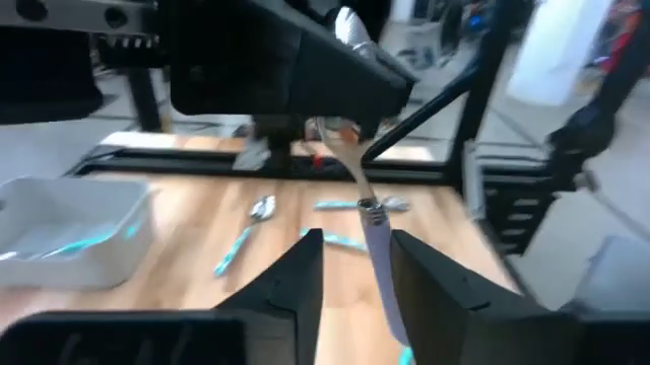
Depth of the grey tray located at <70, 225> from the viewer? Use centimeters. 49.5 cm
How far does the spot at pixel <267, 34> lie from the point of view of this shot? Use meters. 0.099 m
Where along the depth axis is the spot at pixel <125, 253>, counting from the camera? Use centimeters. 41.4 cm
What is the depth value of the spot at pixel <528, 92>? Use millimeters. 3911 mm
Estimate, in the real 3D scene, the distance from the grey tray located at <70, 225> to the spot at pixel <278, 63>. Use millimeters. 553 mm
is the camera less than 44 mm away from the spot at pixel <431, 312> No
